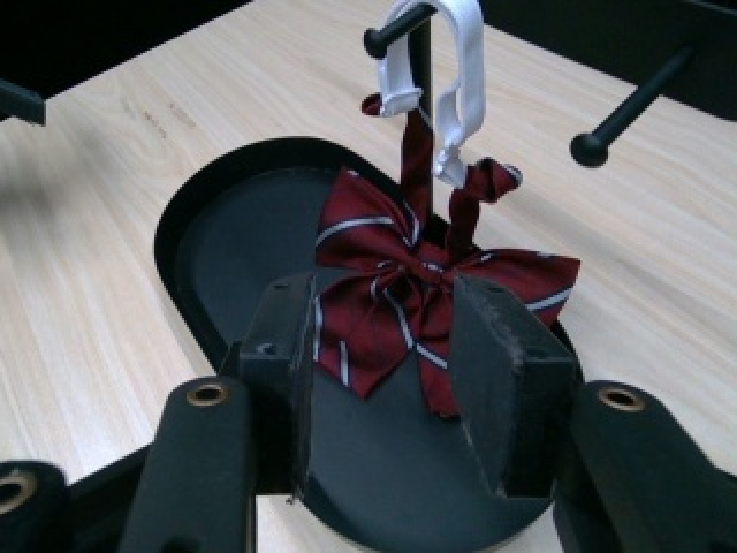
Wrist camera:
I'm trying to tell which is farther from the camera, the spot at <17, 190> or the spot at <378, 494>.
The spot at <17, 190>
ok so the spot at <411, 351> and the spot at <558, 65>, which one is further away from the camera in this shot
The spot at <558, 65>
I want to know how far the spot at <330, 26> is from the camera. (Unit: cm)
Approximately 51.1 cm
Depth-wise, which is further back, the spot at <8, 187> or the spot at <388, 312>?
The spot at <8, 187>
